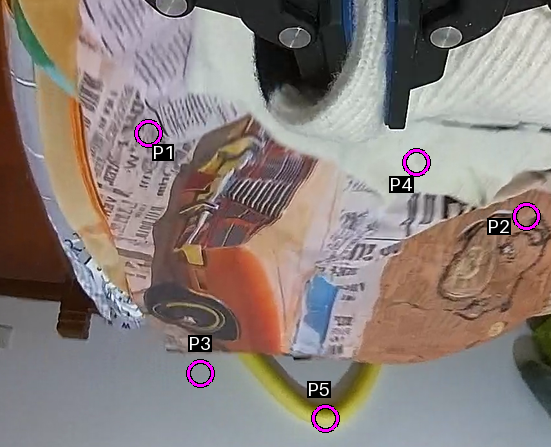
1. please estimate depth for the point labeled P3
133.5 cm.
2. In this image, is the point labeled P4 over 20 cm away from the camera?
Yes.
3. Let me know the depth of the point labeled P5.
124.1 cm.
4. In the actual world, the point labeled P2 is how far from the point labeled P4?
30.4 cm.
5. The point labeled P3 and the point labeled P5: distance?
45.9 cm.
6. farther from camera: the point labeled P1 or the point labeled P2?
The point labeled P2.
